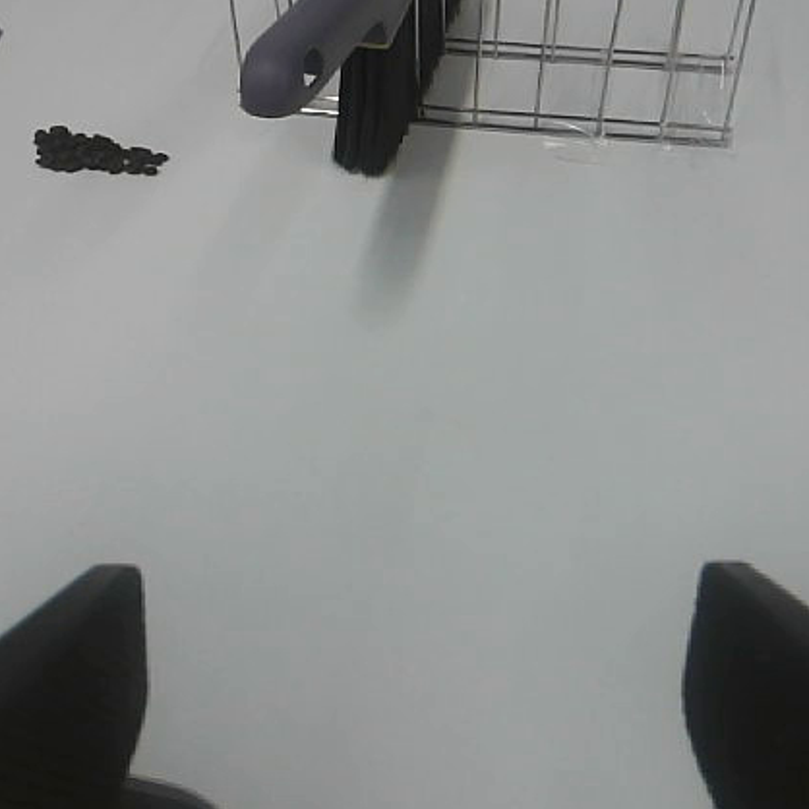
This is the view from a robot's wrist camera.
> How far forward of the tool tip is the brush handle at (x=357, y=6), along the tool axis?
14.6 inches
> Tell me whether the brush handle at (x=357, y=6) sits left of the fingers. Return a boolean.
true
